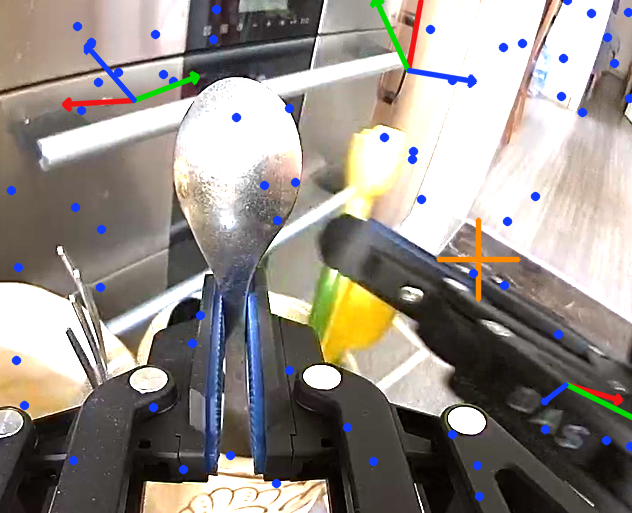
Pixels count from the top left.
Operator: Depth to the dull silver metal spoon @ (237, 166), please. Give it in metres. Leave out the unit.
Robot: 0.098
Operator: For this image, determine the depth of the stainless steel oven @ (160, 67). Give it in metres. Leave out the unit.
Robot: 0.331
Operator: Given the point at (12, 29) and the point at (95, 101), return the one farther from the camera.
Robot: point at (95, 101)
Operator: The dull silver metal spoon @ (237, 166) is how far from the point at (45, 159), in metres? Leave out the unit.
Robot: 0.210
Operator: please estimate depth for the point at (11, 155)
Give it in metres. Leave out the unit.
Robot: 0.265
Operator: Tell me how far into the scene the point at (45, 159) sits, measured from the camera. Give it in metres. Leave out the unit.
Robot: 0.244
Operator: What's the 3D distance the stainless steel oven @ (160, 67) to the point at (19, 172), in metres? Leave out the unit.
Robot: 0.139
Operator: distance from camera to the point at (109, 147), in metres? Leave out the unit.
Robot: 0.282
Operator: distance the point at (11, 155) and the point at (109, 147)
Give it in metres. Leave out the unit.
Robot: 0.073
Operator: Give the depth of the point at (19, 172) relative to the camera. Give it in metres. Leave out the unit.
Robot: 0.277
